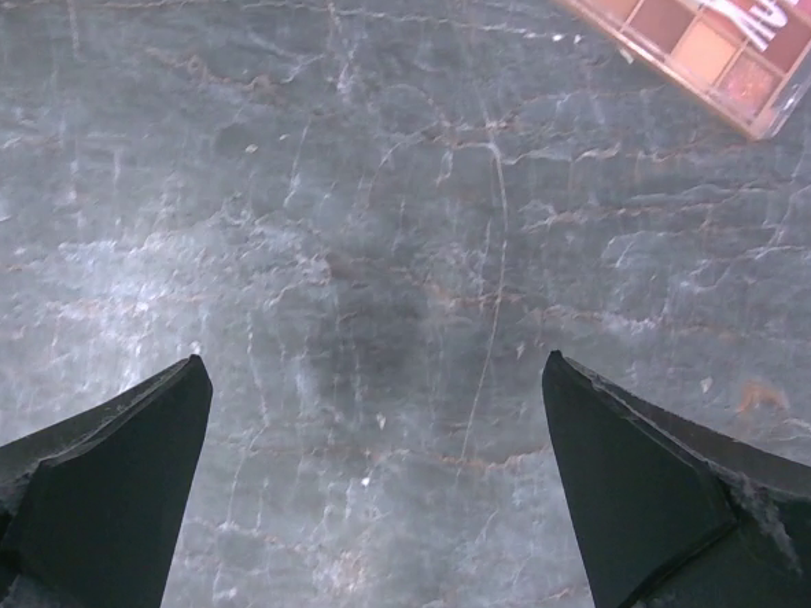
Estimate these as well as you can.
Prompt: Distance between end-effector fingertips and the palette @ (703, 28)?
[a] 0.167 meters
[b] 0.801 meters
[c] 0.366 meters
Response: [a] 0.167 meters

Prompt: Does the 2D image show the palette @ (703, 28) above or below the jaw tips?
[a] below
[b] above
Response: [b] above

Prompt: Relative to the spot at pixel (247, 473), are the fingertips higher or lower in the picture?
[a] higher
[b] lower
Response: [a] higher

